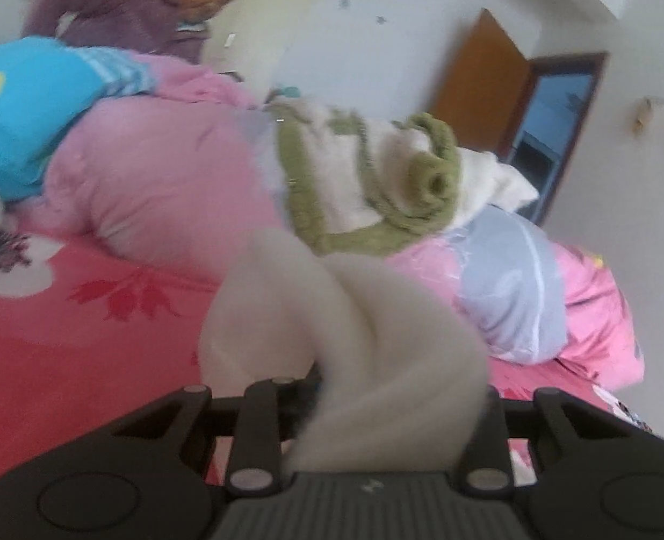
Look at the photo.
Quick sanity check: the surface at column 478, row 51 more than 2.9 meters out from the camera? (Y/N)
N.
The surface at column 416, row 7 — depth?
2.26 meters.
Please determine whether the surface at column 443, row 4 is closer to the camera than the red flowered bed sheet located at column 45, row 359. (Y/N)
N.
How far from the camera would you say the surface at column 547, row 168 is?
2.37 meters.
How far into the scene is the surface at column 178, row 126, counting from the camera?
0.52 meters.
